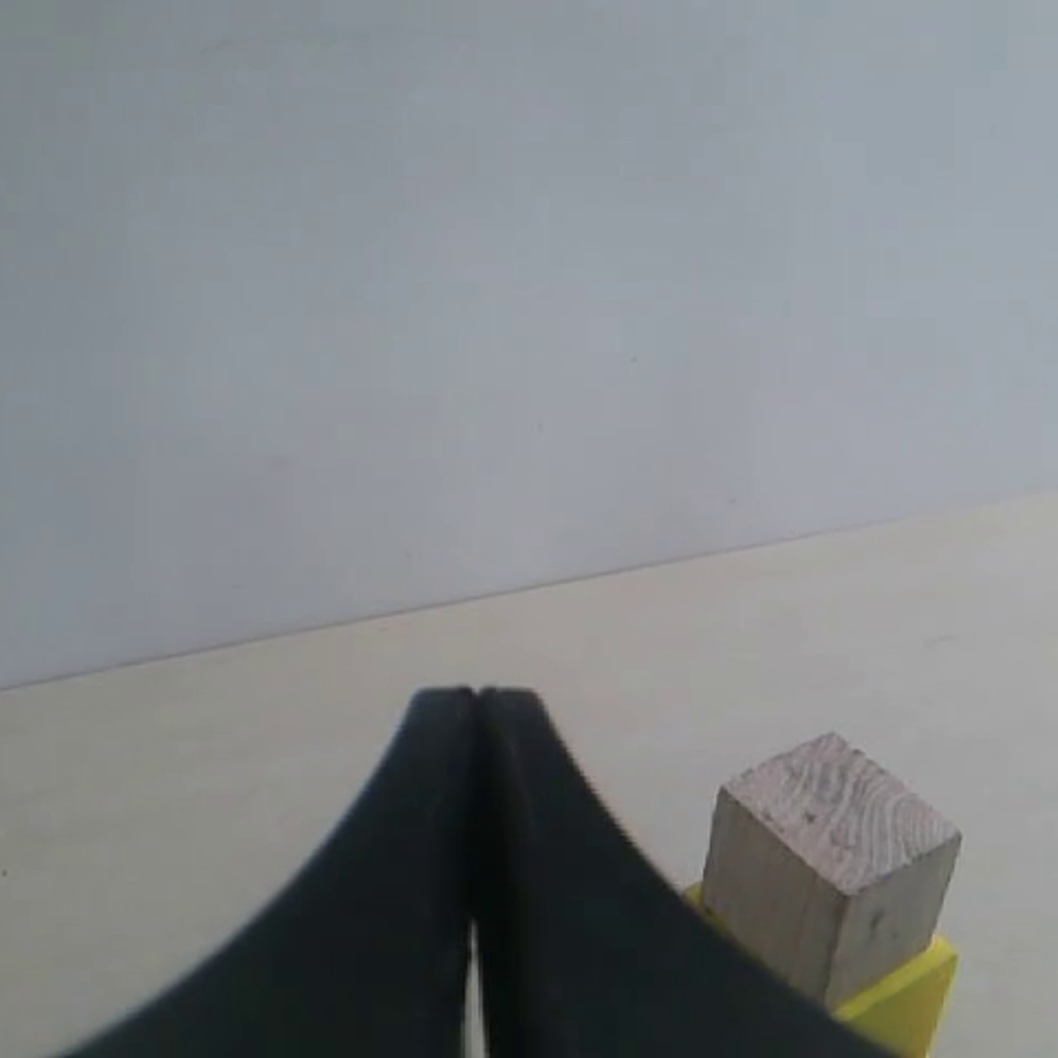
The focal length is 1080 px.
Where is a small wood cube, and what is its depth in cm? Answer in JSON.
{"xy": [827, 869], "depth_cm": 29.5}
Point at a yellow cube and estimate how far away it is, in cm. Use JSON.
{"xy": [898, 1012], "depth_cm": 33.0}
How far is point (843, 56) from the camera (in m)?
0.661
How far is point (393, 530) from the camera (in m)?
0.699
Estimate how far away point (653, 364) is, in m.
0.711
